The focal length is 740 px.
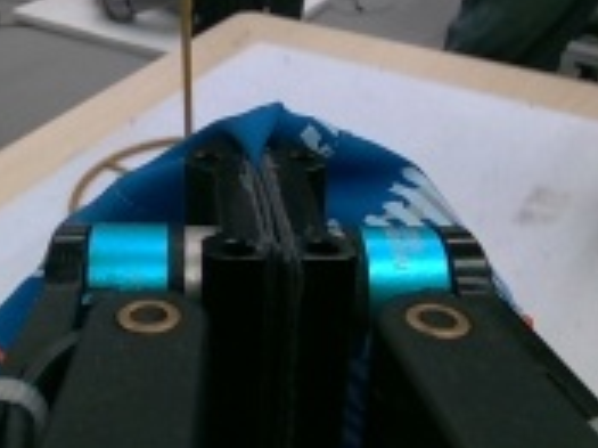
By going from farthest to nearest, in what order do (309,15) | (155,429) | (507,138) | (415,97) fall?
(309,15)
(415,97)
(507,138)
(155,429)

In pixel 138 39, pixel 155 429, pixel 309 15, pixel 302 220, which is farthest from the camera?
pixel 309 15

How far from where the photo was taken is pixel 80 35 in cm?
224.3

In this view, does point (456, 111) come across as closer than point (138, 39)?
Yes

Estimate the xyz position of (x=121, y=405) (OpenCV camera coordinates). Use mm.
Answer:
(-14, 14, 59)

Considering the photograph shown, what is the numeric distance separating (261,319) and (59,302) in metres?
0.023

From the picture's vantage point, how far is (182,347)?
67mm

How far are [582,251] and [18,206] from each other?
0.352 m

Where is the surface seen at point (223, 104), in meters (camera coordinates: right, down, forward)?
(-0.062, -0.098, 0.600)

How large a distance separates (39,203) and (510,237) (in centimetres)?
30.0

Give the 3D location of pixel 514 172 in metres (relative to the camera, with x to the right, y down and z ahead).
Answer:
(0.145, -0.037, 0.541)

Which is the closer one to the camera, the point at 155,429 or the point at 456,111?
the point at 155,429

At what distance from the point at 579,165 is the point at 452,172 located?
9.1cm

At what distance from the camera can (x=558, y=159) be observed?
559 millimetres

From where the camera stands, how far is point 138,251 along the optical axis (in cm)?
8.7

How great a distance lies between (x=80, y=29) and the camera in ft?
7.348

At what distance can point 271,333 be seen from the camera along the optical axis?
86mm

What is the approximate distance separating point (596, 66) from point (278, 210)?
219.1 cm

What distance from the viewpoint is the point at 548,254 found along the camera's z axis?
468 mm

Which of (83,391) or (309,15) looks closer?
(83,391)

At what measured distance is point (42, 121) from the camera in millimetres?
1797

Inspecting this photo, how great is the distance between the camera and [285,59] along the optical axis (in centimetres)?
68.2

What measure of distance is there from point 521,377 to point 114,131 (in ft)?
1.735
